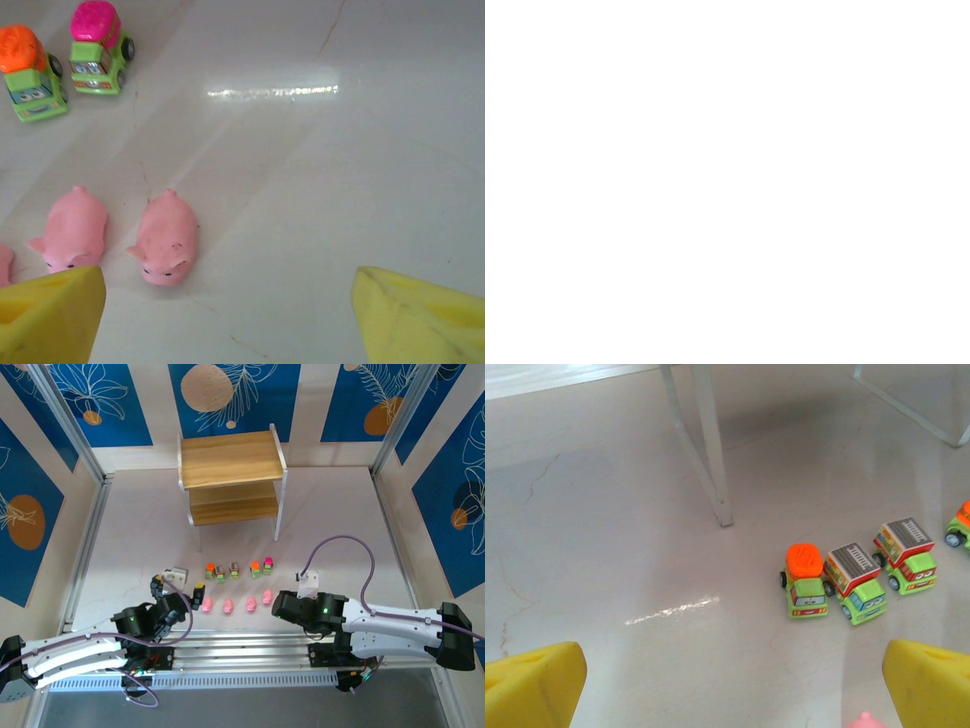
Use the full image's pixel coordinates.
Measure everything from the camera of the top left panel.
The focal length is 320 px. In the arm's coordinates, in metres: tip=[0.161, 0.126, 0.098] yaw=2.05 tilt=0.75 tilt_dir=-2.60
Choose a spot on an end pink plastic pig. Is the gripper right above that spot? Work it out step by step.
End pink plastic pig: at (165, 239)
Spot straight below the gripper: (237, 273)
Offset right in the picture ≈ -0.035 m
Offset up in the picture ≈ 0.017 m
Picture right, in the arm's axes = (cos(yaw), sin(yaw)) = (cos(2.05), sin(2.05)) = (-0.461, 0.887)
Picture up, in the arm's axes = (-sin(yaw), cos(yaw)) = (-0.887, -0.461)
Move = offset right · picture right + offset up · picture up = -0.035 · (-0.461, 0.887) + 0.017 · (-0.887, -0.461) = (0.001, -0.039) m
Target = tip + move = (0.161, 0.126) + (0.001, -0.039) = (0.162, 0.087) m
Length of the move = √(0.001² + (-0.039)²) = 0.039 m
Lined up (within 0.02 m)? 0.039 ≥ 0.02, so no
